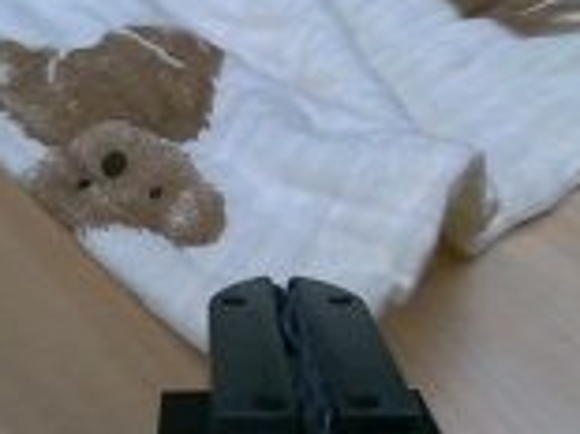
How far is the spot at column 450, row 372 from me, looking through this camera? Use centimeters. About 16.7 cm from the camera.
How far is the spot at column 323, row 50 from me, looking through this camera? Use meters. 0.225 m from the camera.
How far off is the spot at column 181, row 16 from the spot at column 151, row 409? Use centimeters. About 12.6 cm, straight-line.
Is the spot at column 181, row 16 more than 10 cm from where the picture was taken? yes
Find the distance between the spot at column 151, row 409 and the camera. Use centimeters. Depth: 16.1 cm.
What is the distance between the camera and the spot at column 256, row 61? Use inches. I'd say 8.9 in.
